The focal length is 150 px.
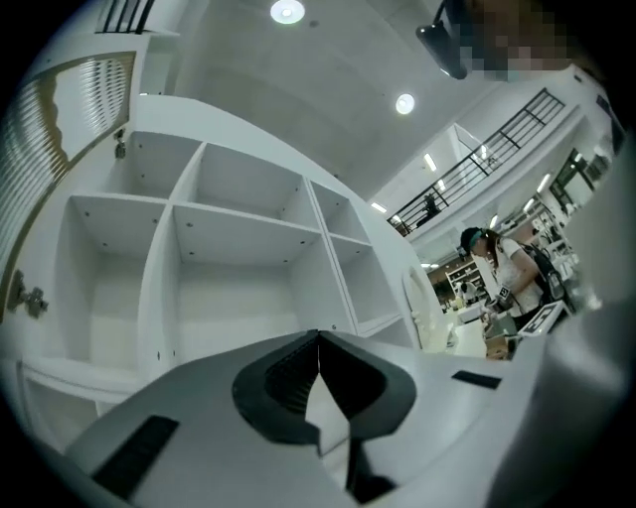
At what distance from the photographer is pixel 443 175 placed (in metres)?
3.489

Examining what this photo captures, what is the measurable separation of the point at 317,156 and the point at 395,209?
308.4 cm

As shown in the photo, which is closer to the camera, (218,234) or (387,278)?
(218,234)

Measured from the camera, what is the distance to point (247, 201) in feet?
2.090

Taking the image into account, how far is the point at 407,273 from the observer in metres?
1.344

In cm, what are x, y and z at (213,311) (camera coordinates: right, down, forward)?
(-31.0, 16.7, 37.7)

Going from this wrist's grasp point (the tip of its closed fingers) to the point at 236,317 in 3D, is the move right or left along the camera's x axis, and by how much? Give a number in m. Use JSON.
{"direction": "left", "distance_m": 0.259}

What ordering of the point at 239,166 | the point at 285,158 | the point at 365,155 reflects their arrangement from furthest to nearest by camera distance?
the point at 365,155, the point at 285,158, the point at 239,166

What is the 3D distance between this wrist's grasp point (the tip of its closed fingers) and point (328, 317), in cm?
32.1

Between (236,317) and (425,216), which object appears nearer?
(236,317)

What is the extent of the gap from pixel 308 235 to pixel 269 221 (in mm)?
135

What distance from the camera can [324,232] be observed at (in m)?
0.473

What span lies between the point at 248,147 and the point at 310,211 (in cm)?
99.5

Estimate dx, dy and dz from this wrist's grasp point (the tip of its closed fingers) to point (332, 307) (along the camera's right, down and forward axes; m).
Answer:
(0.033, 0.090, 0.288)

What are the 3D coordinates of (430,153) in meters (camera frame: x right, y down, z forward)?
(3.478, -3.144, 3.422)

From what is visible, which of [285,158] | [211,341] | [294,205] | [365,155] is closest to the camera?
[211,341]

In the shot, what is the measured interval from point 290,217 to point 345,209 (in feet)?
1.047

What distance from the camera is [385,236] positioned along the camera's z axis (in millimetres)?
1655

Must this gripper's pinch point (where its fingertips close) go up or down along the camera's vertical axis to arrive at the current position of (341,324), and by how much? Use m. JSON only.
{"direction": "down", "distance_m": 0.129}

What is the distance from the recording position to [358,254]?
0.686 meters

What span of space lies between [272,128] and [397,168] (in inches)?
152.28

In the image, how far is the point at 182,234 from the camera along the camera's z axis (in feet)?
0.970

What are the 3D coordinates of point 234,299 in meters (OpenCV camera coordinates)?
(-0.267, 0.141, 0.432)

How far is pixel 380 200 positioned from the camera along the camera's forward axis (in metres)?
4.822

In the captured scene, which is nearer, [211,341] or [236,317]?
[211,341]

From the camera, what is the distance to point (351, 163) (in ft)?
13.033

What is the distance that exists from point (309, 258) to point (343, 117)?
4.177 meters
